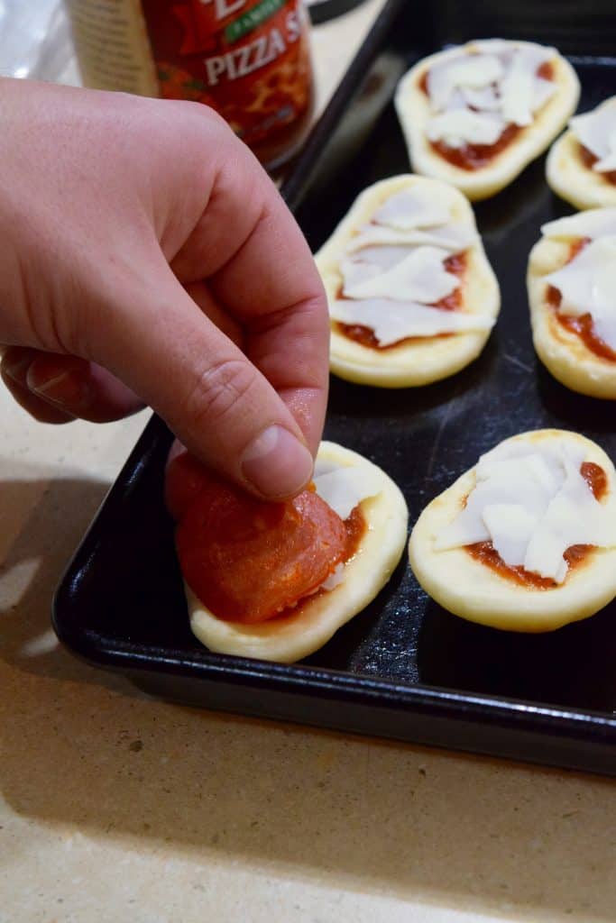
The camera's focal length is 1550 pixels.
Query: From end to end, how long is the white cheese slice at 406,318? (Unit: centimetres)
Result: approximately 5.1 cm
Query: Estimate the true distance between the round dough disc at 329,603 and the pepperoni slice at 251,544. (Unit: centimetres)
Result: approximately 2.7 cm
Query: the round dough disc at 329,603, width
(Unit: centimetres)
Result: approximately 5.9 cm
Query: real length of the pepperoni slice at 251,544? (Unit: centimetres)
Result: approximately 4.5 cm
